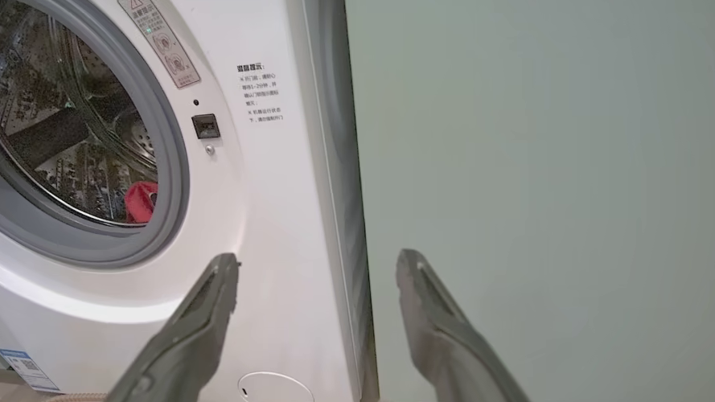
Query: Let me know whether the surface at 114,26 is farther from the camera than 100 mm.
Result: yes
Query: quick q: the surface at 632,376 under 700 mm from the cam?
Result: yes
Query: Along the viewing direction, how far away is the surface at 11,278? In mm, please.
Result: 480 mm
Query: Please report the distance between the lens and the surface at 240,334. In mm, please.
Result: 475 mm
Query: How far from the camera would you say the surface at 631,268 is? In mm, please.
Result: 383 mm
